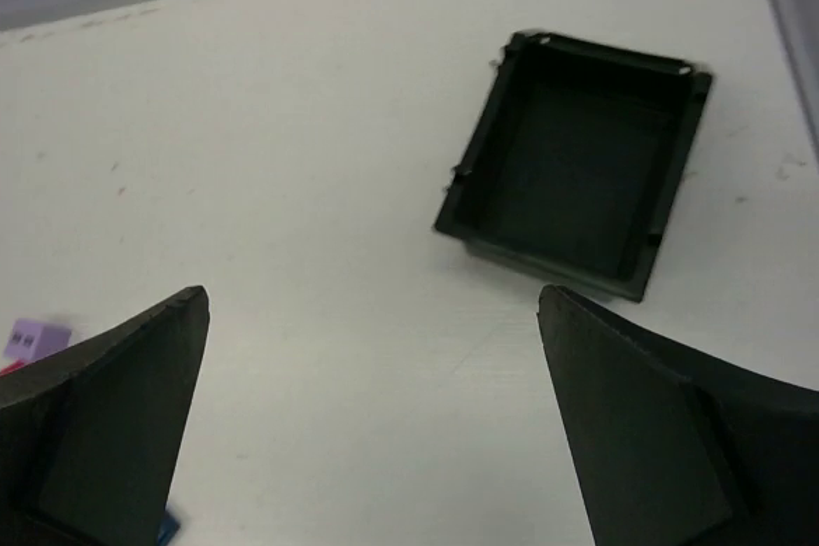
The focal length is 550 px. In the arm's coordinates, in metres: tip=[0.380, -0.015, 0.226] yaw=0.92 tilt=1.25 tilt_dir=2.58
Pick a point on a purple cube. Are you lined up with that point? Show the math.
Purple cube: pixel (32, 340)
Spot straight below the gripper: (467, 369)
Offset right in the picture ≈ -0.331 m
Offset up in the picture ≈ 0.026 m
Picture right, in the arm's axes = (cos(yaw), sin(yaw)) = (cos(0.92), sin(0.92)) = (0.606, 0.796)
Picture up, in the arm's axes = (-sin(yaw), cos(yaw)) = (-0.796, 0.606)
Move = offset right × picture right + offset up × picture up = -0.331 × (0.606, 0.796) + 0.026 × (-0.796, 0.606) = (-0.221, -0.248) m
New position = tip + move = (0.380, -0.015) + (-0.221, -0.248) = (0.159, -0.263) m
Distance to move = √((-0.221)² + (-0.248)²) = 0.332 m
Lined up (within 0.02 m)? 0.332 ≥ 0.02, so no
